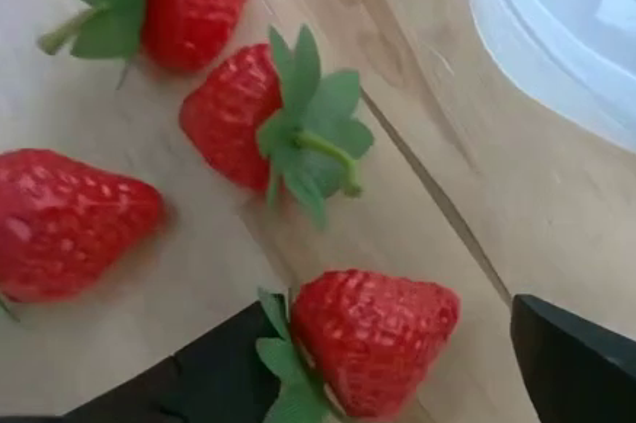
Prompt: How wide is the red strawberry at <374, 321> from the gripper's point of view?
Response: roughly 2.9 cm

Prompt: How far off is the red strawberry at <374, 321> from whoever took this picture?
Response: roughly 8.7 cm

